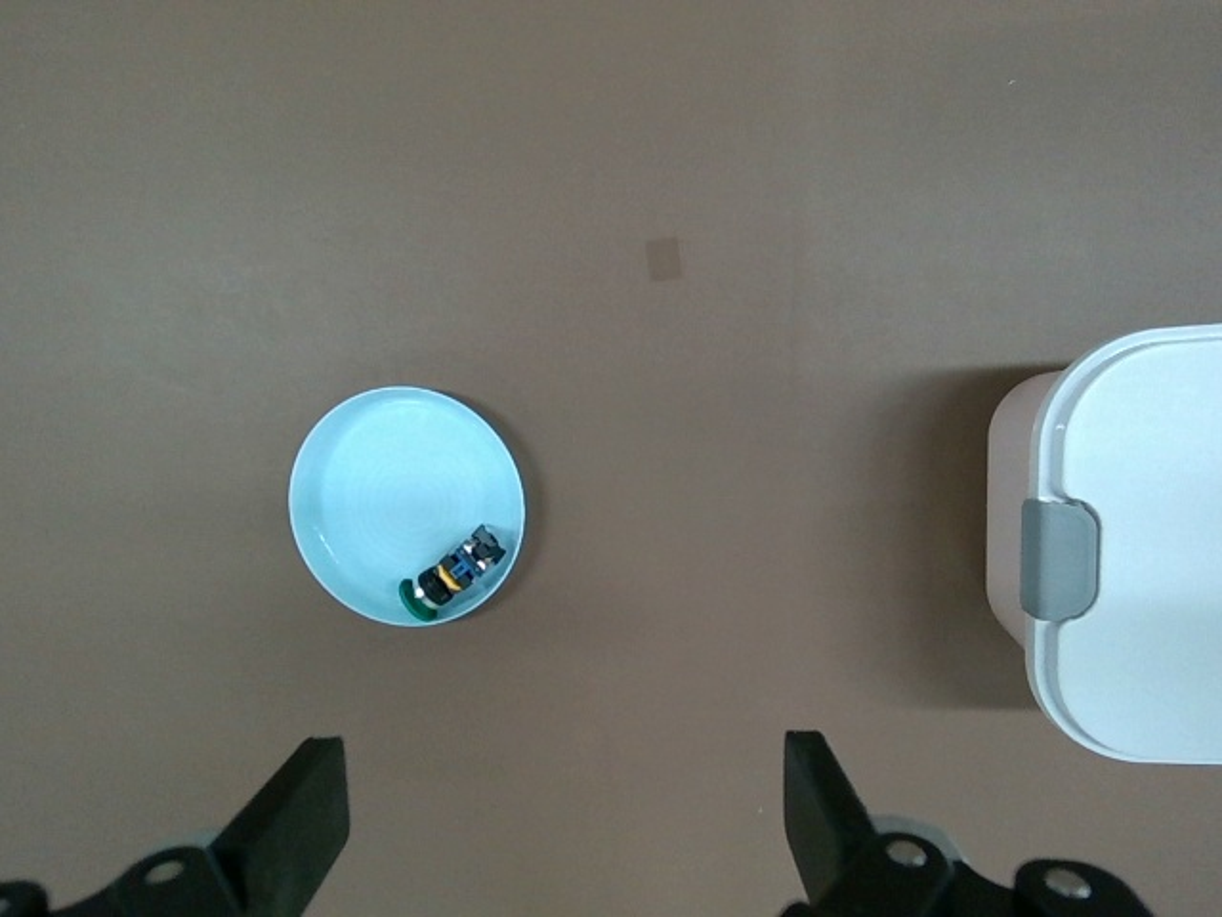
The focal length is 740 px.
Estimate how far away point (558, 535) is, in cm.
57.0
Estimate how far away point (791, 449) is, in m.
0.543
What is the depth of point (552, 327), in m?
0.551
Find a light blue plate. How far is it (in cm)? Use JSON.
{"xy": [373, 497], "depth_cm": 58.3}
